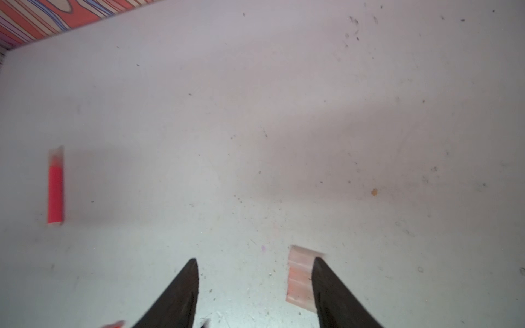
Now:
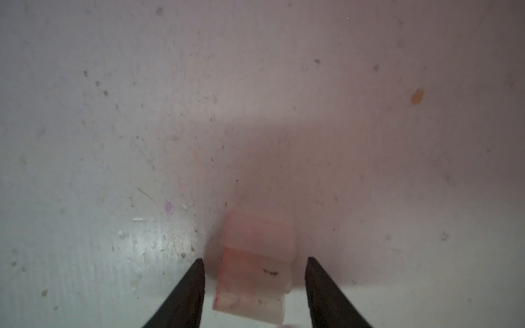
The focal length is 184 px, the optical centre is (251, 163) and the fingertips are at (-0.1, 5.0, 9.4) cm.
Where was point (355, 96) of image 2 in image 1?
[342, 194]
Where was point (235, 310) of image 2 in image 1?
[296, 302]
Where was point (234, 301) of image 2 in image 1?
[296, 297]
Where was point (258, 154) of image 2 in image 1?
[301, 223]
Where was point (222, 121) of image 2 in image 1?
[284, 209]
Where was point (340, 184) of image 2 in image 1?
[344, 236]
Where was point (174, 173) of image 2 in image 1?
[265, 233]
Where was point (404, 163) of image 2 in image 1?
[378, 225]
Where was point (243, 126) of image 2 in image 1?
[293, 211]
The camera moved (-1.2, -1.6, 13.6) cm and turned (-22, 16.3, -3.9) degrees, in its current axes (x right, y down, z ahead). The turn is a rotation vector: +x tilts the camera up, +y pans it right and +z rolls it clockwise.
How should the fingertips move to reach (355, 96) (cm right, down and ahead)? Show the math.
Match in image 1: (342, 194)
Lens distortion: small
Corrected for the turn = (342, 194) rotated by (22, -16.3, 3.9) degrees = (284, 126)
Parallax in x = 284 − 355 = -71 px
Pixels from centre = 284 − 251 = 33 px
Depth = (focal length × move right − pixels from centre × move ahead) ÷ parallax = (184 × (-1.2) − 33 × 13.6) ÷ (-71) = (-220.8 − 448.8) ÷ (-71) = -669.6 ÷ (-71) = 9.4 cm
Right of the camera ≈ 5.4 cm
Down from the camera ≈ -3.2 cm
Offset = (right, down, depth) − fingertips = (5.4, -3.2, 9.4) − (-0.1, 5.0, 9.4) = (5.5, -8.2, 0.0) cm
Between the fingers? no
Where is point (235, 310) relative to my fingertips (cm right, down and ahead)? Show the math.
Match in image 1: (296, 302)
Lens distortion: small
Corrected for the turn = (296, 302) rotated by (22, -16.3, 3.9) degrees = (234, 211)
Parallax in y = 211 − 310 = -99 px
Pixels from centre = 211 − 163 = 48 px
Depth = (focal length × move down − pixels from centre × move ahead) ÷ parallax = (184 × (-1.6) − 48 × 13.6) ÷ (-99) = (-294.4 − 652.8) ÷ (-99) = -947.2 ÷ (-99) = 9.6 cm
Right of the camera ≈ -0.8 cm
Down from the camera ≈ 7.2 cm
Offset = (right, down, depth) − fingertips = (-0.8, 7.2, 9.6) − (-0.1, 5.0, 9.4) = (-0.7, 2.2, 0.2) cm
Between the fingers? no
